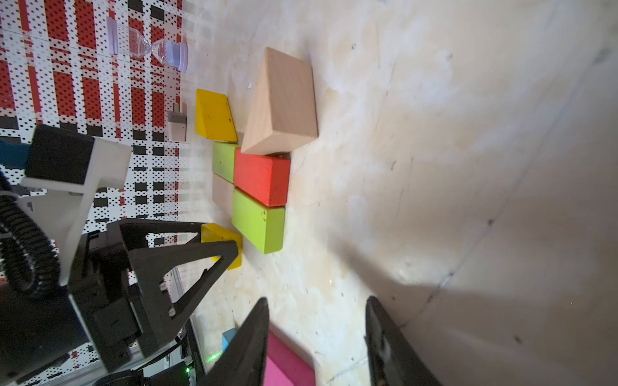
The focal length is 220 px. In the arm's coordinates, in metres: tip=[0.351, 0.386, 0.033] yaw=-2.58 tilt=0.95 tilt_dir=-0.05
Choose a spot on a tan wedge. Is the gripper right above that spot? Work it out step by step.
Tan wedge: pixel (284, 103)
Going straight down, the gripper lands at: (346, 297)
Offset right in the image: about -0.018 m
Offset up in the image: about 0.092 m
Image right, in the arm's axes = (cos(yaw), sin(yaw)) = (cos(-2.58), sin(-2.58)) = (-0.846, -0.533)
Image up, in the arm's axes = (-sin(yaw), cos(yaw)) = (0.533, -0.846)
Move = offset right * image right + offset up * image up = -0.018 * (-0.846, -0.533) + 0.092 * (0.533, -0.846) = (0.064, -0.068) m
Goal = tip + move = (0.351, 0.386) + (0.064, -0.068) = (0.415, 0.318) m
Length of the move = sqrt(0.064^2 + (-0.068)^2) = 0.093 m
Lined up (within 0.02 m)? 0.093 >= 0.02, so no
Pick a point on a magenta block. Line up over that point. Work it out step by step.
Magenta block: pixel (287, 364)
Going straight down, the gripper lands at: (346, 297)
Offset right in the image: about -0.041 m
Offset up in the image: about -0.051 m
Image right, in the arm's axes = (cos(yaw), sin(yaw)) = (cos(-2.58), sin(-2.58)) = (-0.846, -0.533)
Image up, in the arm's axes = (-sin(yaw), cos(yaw)) = (0.533, -0.846)
Move = offset right * image right + offset up * image up = -0.041 * (-0.846, -0.533) + (-0.051) * (0.533, -0.846) = (0.008, 0.065) m
Goal = tip + move = (0.351, 0.386) + (0.008, 0.065) = (0.359, 0.451) m
Length of the move = sqrt(0.008^2 + 0.065^2) = 0.065 m
Already lined up (within 0.02 m)? 0.065 >= 0.02, so no
